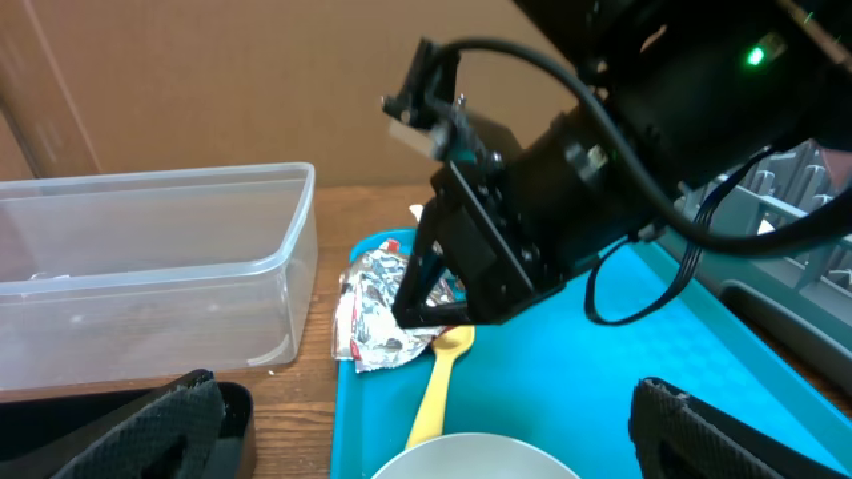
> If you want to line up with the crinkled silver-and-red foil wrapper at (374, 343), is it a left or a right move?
left
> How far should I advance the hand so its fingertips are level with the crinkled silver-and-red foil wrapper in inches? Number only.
6.8
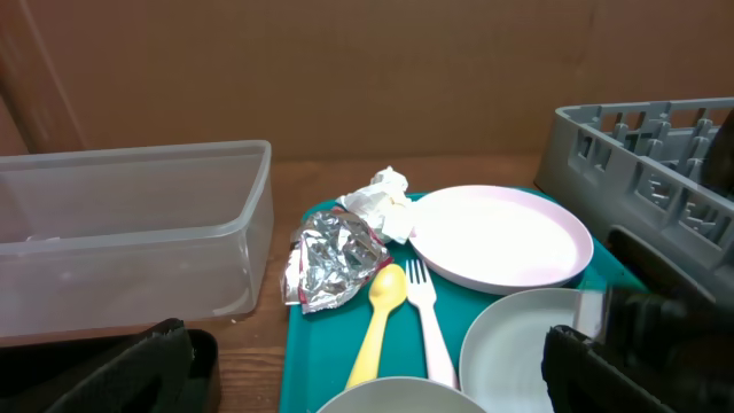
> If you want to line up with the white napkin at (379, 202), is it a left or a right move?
right
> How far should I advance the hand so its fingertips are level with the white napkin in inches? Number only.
10.7
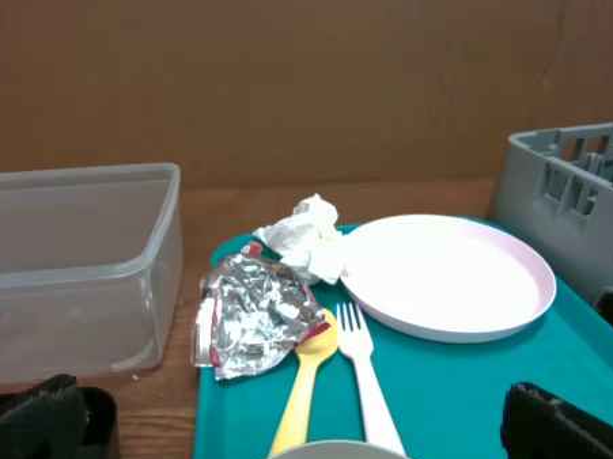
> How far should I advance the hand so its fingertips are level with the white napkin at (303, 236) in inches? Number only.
10.7
